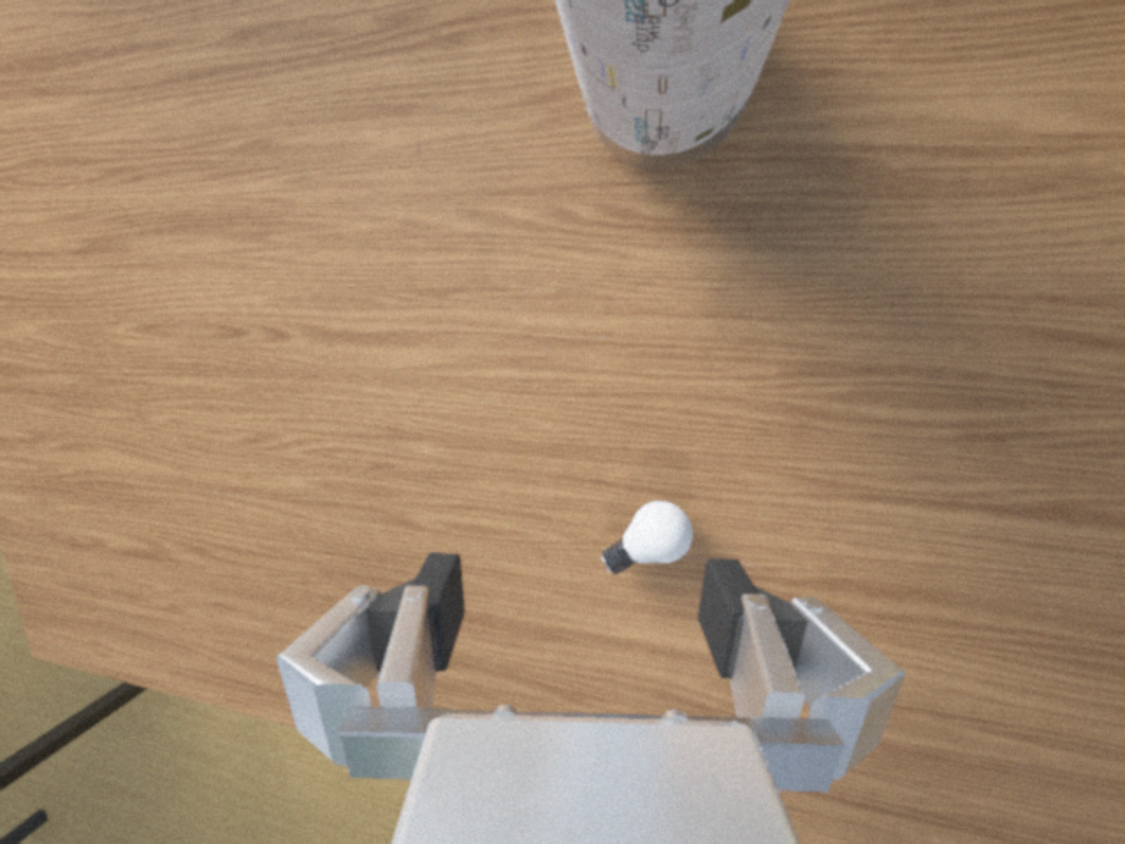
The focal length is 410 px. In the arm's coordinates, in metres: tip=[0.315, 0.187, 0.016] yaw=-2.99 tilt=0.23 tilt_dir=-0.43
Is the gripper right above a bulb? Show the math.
Bulb: at (651, 538)
Going straight down, the gripper lands at: (606, 499)
Error right in the picture ≈ 0.022 m
Error up in the picture ≈ -0.005 m
Picture right, in the arm's axes = (cos(yaw), sin(yaw)) = (cos(-2.99), sin(-2.99)) = (-0.989, -0.151)
Picture up, in the arm's axes = (-sin(yaw), cos(yaw)) = (0.151, -0.989)
Move = error right × picture right + error up × picture up = 0.022 × (-0.989, -0.151) + (-0.005) × (0.151, -0.989) = (-0.023, 0.002) m
Target = tip + move = (0.315, 0.187) + (-0.023, 0.002) = (0.292, 0.189) m
Length of the move = √((-0.023)² + 0.002²) = 0.023 m
Lined up (within 0.02 m)? 0.023 ≥ 0.02, so no
